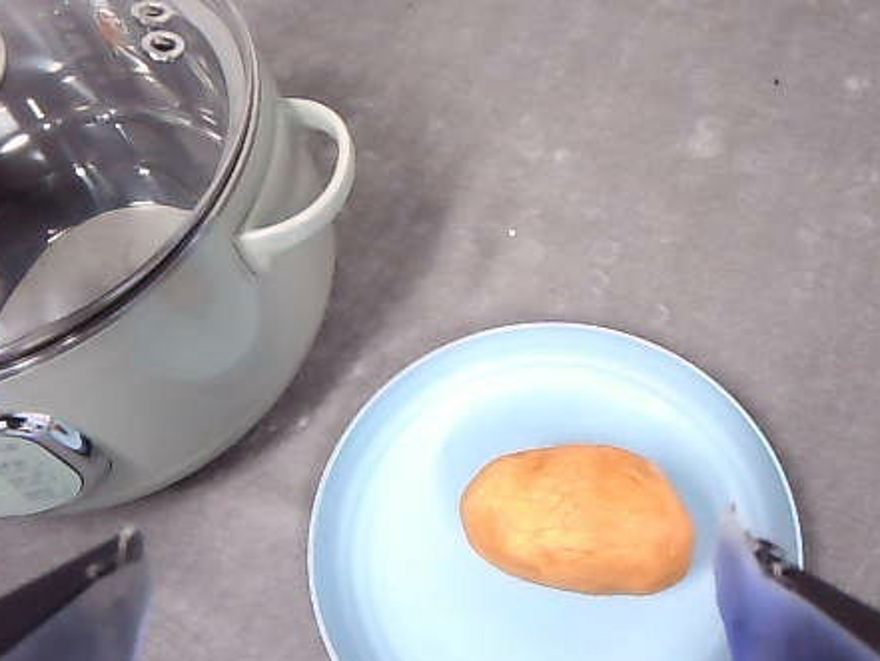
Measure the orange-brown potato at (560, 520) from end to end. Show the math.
True size ~ 8.7 cm
Opposite edges: (463, 520), (691, 520)
Size in the image = 691 - 463 = 228 px
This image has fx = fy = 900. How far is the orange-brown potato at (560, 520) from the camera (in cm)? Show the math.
Distance from the camera = focal length * true size / size in the image = 900 * 8.7 / 228 = 34.3 cm
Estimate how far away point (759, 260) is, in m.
0.439
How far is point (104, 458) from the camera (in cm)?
35.8
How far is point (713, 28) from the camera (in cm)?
51.2
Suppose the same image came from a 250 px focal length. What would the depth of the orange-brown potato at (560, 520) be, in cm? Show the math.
Distance from the camera = focal length * true size / size in the image = 250 * 8.7 / 228 = 9.5 cm
